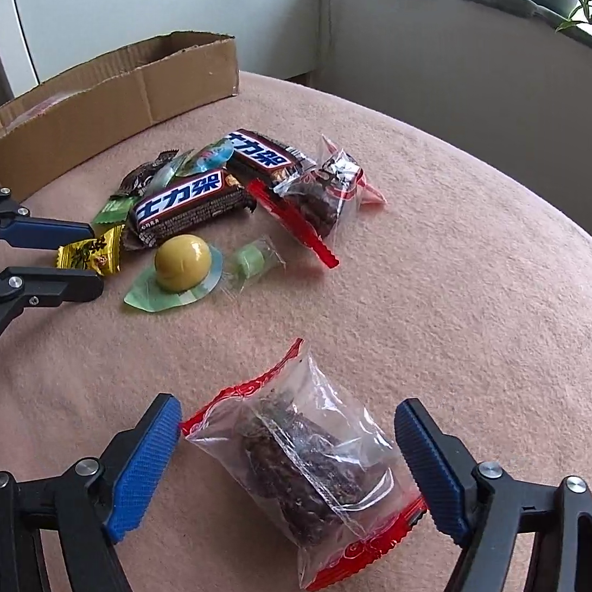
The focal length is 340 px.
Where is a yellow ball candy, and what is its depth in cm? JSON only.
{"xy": [181, 262], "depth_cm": 14.6}
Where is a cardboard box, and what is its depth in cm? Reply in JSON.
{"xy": [115, 95], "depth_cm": 20.2}
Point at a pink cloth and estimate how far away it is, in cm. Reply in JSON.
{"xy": [468, 299], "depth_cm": 15.4}
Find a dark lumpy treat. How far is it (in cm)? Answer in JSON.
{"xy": [311, 519], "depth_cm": 8.1}
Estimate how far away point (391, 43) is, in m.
0.504
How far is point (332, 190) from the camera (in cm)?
14.8
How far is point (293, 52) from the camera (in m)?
0.589
